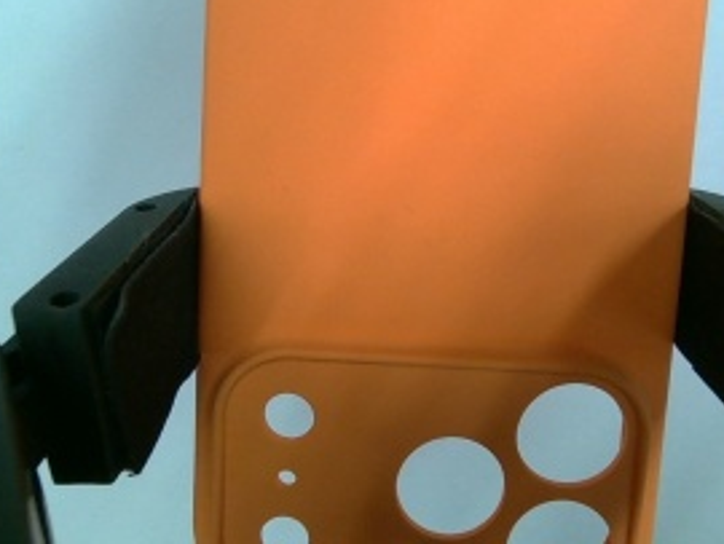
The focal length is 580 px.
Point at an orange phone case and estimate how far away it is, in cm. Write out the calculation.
Location: (451, 52)
Edges: (204, 217), (681, 226)
Size in the image = √((681 - 204)² + (226 - 217)²) = 477 px
Actual size ≈ 6.9 cm
Distance = focal length × actual size / size in the image = 580 × 6.9 / 477 = 8.4 cm
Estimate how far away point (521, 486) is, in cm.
8.9
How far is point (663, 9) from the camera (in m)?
0.080
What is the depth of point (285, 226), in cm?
8.2
